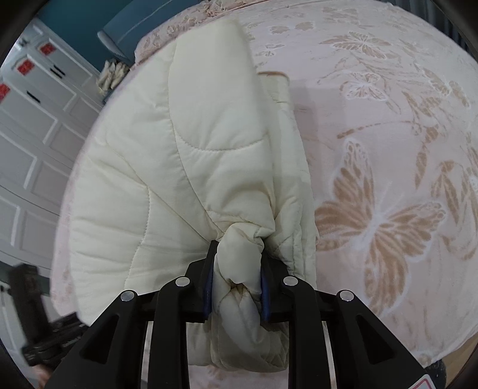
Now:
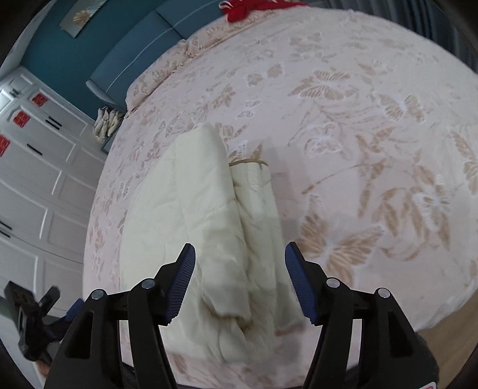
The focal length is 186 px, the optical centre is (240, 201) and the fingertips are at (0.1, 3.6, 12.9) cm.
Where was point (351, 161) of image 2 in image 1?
[401, 115]
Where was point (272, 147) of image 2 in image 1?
[296, 84]
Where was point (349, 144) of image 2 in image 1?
[397, 98]
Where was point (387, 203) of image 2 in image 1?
[447, 176]
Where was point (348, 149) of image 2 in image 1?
[396, 102]
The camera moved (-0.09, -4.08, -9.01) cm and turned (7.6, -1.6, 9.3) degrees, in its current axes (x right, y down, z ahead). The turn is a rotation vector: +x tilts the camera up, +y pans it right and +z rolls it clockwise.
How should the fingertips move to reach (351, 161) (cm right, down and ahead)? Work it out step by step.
Same point in image 1: (401, 115)
Lens distortion: too large to triangulate
Depth by eye ≈ 21.4 cm
Right of the camera ≈ 15.1 cm
Down from the camera ≈ -5.3 cm
From the fingertips = (right, down, depth) − fingertips = (15.1, -5.3, 21.4) − (0.1, 3.6, 12.9) = (15.0, -8.9, 8.5) cm
Would closing now pinch that exact spot? no
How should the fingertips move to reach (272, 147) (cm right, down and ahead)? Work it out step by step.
Same point in image 1: (296, 84)
Lens distortion: too large to triangulate
Depth by eye ≈ 29.5 cm
Right of the camera ≈ 5.4 cm
Down from the camera ≈ -8.8 cm
From the fingertips = (right, down, depth) − fingertips = (5.4, -8.8, 29.5) − (0.1, 3.6, 12.9) = (5.3, -12.4, 16.6) cm
Would closing now pinch that exact spot? no
